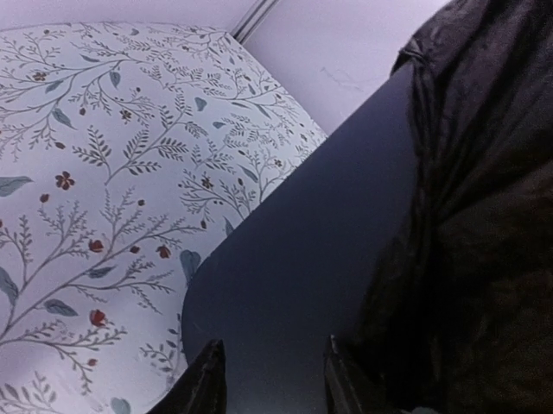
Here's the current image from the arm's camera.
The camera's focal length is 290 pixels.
Is the camera closer to the surface at x=340, y=113 than to the surface at x=132, y=17? Answer yes or no.
No
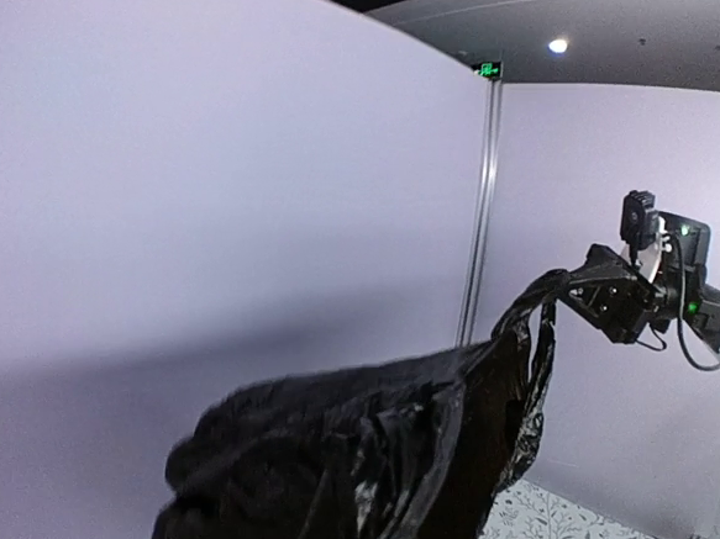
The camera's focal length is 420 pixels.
Is the camera closer to the surface at x=419, y=105 than to the surface at x=257, y=10? Answer yes or no.
No
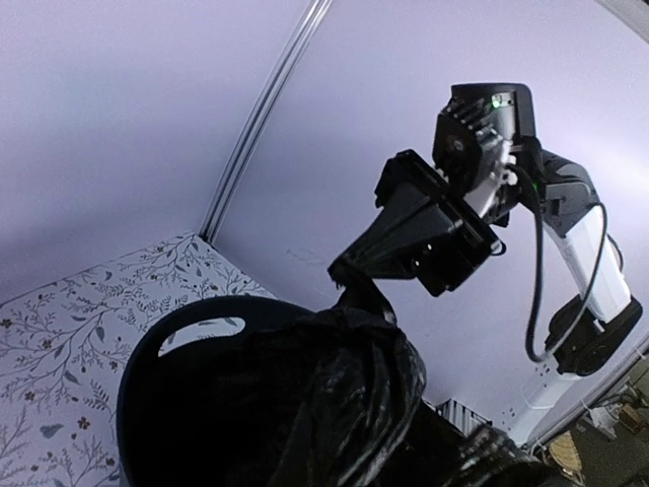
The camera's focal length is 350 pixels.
Is the camera closer to the surface at x=272, y=292 than to the surface at x=68, y=164? Answer yes or no.
No
